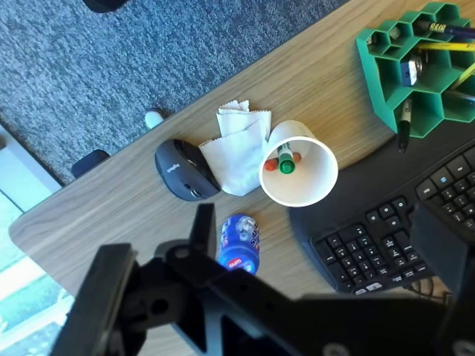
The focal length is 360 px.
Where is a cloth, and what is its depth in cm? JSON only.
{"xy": [232, 152], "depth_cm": 50.7}
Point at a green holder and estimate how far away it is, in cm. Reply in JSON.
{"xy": [436, 107], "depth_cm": 40.4}
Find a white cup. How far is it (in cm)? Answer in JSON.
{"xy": [300, 188], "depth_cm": 45.2}
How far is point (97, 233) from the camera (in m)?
0.591
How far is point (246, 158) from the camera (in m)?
0.510
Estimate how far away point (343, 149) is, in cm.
51.1
